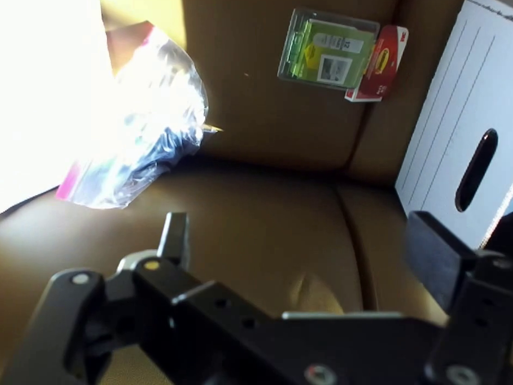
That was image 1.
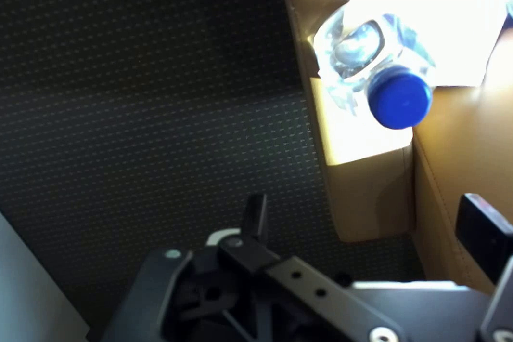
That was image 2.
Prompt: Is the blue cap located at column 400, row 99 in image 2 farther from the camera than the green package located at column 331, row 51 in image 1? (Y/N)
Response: N.

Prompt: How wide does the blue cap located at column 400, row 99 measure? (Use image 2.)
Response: ~2.8 centimeters.

